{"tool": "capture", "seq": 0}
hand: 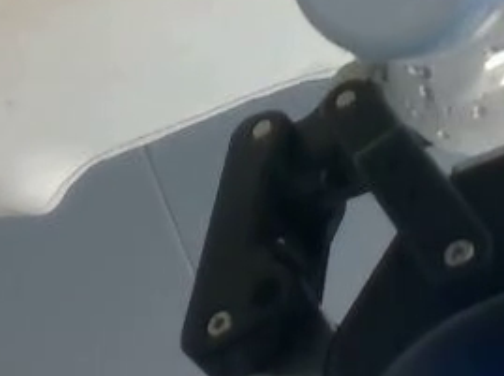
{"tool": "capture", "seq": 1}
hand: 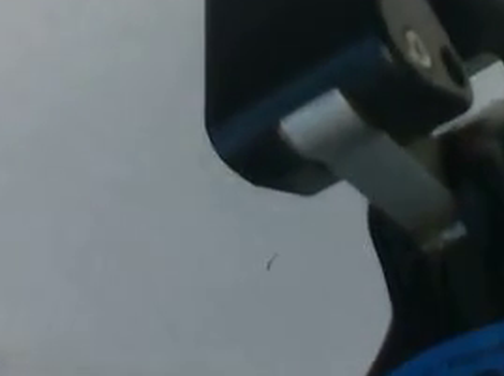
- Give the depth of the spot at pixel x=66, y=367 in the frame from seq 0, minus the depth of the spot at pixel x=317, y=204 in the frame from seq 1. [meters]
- 0.59 m
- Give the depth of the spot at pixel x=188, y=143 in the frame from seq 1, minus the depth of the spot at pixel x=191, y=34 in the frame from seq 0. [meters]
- 0.27 m
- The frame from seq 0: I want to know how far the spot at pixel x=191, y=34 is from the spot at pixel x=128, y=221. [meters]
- 0.88 m
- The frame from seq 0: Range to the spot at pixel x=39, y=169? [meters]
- 0.64 m
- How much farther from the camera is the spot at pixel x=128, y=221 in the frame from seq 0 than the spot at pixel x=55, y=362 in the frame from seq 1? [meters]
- 0.46 m
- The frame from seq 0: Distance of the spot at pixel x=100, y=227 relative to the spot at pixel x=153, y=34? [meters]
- 0.91 m
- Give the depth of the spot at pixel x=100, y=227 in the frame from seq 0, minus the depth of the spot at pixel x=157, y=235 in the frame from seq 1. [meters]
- 0.55 m
